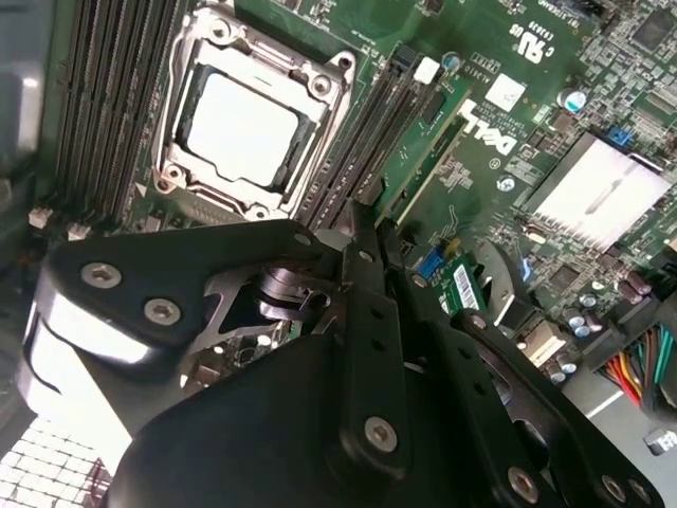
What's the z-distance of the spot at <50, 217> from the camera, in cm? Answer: ~21.4 centimetres.
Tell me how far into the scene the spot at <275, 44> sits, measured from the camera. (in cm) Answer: ~17.2 centimetres.
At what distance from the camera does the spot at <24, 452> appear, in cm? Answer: ~39.1 centimetres.
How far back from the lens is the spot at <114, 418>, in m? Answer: ~0.067 metres.
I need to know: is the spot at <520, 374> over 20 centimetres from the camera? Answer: No.
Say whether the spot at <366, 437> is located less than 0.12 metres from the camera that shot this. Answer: Yes.
